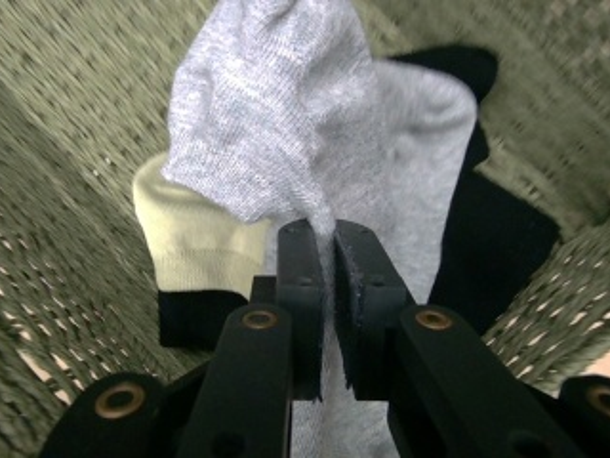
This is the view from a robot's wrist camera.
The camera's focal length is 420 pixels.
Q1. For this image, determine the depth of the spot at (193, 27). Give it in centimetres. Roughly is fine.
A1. approx. 21 centimetres

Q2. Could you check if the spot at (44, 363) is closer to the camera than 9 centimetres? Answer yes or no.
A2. no

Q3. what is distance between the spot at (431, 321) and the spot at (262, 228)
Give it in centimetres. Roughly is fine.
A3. approx. 12 centimetres

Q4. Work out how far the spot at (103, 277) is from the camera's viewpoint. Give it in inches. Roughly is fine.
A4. approx. 8 inches

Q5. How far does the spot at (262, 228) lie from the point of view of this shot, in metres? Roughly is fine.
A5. approx. 0.19 metres

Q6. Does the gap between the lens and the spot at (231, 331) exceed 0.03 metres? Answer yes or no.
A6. yes

